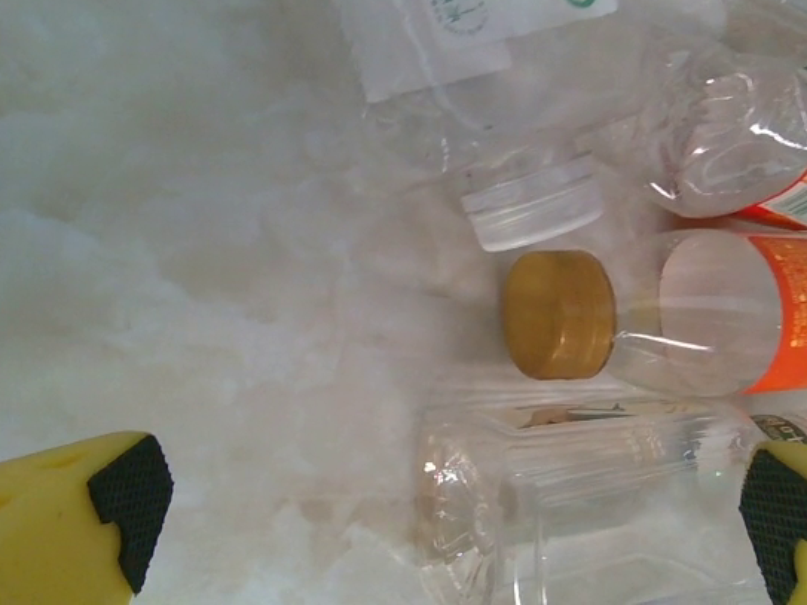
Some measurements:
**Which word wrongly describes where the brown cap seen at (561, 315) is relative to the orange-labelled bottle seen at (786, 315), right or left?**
right

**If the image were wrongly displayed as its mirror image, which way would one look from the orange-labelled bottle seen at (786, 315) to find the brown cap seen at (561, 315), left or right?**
right

